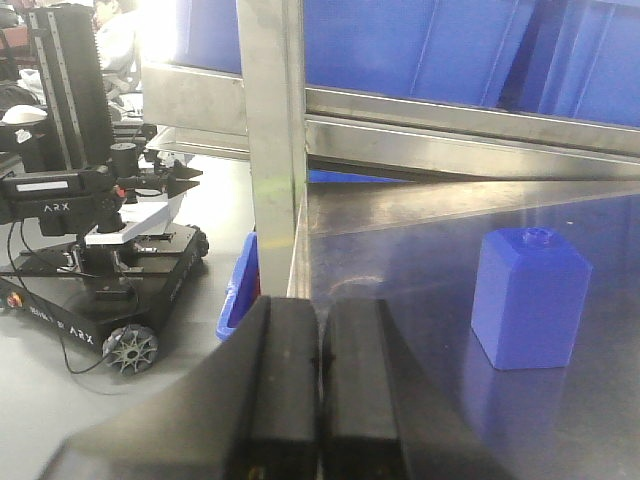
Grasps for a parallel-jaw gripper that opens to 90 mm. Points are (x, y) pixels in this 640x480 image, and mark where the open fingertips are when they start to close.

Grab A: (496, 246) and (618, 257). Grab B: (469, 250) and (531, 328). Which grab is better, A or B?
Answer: B

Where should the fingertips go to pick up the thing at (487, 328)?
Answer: [[462, 278], [600, 296]]

